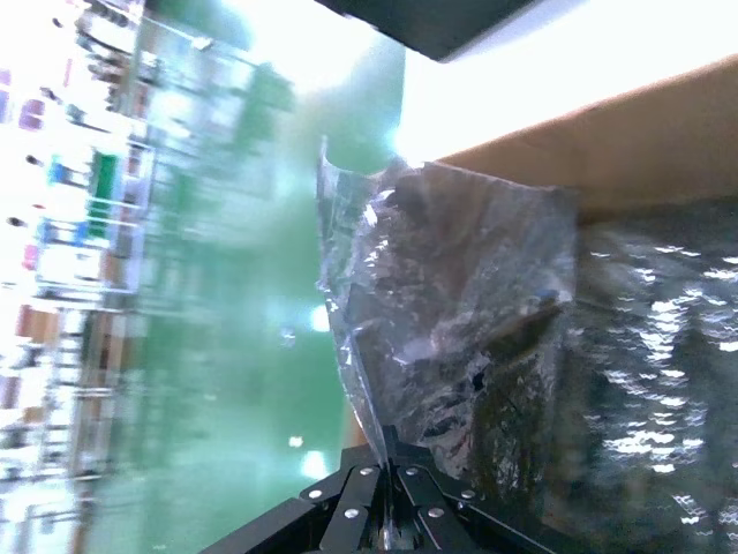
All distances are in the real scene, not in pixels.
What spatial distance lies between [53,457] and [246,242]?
12.839ft

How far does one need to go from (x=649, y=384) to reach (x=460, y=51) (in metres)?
0.37

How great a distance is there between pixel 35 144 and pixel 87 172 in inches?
20.87

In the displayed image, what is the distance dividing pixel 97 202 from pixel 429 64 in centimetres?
564.1

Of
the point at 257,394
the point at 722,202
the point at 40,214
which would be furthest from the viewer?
the point at 40,214

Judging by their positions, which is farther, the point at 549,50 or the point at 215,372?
the point at 215,372

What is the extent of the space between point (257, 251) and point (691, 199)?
103.37 inches

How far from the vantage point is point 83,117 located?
496.1 cm

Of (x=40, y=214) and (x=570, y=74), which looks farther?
(x=40, y=214)

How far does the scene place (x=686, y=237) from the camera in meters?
0.25

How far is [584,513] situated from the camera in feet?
0.94

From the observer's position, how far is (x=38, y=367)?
477.6cm

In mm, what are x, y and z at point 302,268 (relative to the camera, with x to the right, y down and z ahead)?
(-316, -32, 2267)

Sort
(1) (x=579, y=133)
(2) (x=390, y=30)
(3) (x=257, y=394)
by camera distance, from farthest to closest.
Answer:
(3) (x=257, y=394) > (2) (x=390, y=30) > (1) (x=579, y=133)

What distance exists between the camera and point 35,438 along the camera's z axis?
475.1 cm

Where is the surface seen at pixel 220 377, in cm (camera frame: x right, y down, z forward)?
(-95.6, 67.9, 297.4)

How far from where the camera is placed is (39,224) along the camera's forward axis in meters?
4.86

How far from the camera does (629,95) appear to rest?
164mm

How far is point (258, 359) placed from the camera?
2542 mm

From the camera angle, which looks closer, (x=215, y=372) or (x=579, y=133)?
(x=579, y=133)

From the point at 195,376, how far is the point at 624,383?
3478 millimetres

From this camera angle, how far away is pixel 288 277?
7.812 feet

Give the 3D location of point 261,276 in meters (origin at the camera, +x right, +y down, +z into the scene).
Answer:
(-0.612, 0.009, 2.648)
